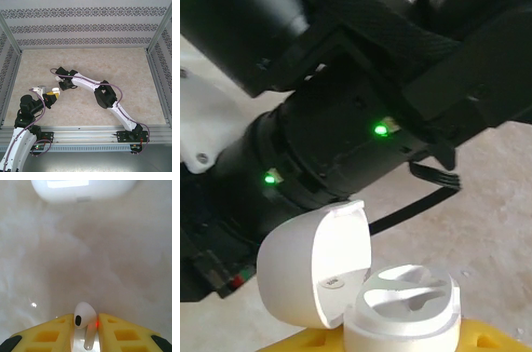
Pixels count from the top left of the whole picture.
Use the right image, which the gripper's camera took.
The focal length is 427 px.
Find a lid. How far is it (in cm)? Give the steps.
Location: (312, 269)
Endpoints: (306, 212), (325, 329)
Size in the image = sqrt((325 - 306)**2 + (329 - 212)**2) = 119 px
Physical size ~ 2.1 cm
Depth = focal length * physical size / size in the image = 427 * 2.1 / 119 = 7.5 cm
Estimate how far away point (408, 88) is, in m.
0.140
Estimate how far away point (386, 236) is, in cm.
40.4
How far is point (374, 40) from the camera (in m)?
0.141
